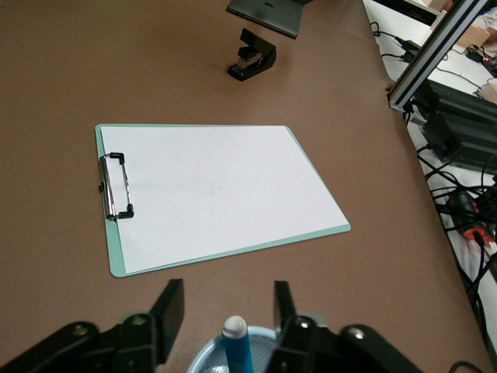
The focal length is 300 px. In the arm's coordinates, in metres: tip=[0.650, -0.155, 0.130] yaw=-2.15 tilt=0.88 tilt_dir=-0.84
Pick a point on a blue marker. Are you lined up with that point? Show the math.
Blue marker: pixel (235, 332)
Spot straight below the gripper: (192, 354)
Error right in the image ≈ 0.004 m
Error up in the image ≈ -0.018 m (measured parallel to the ground, though from here the point appears above the landing spot)
Image right, in the arm's axes = (cos(yaw), sin(yaw)) = (cos(-2.15), sin(-2.15)) = (-0.547, -0.837)
Image up, in the arm's axes = (-sin(yaw), cos(yaw)) = (0.837, -0.547)
Move = error right * image right + error up * image up = 0.004 * (-0.547, -0.837) + (-0.018) * (0.837, -0.547) = (-0.017, 0.006) m
Target = tip + move = (0.650, -0.155) + (-0.017, 0.006) = (0.633, -0.149) m
Distance to move = sqrt((-0.017)^2 + 0.006^2) = 0.018 m
Lined up (within 0.02 m)? 0.018 < 0.02, so yes
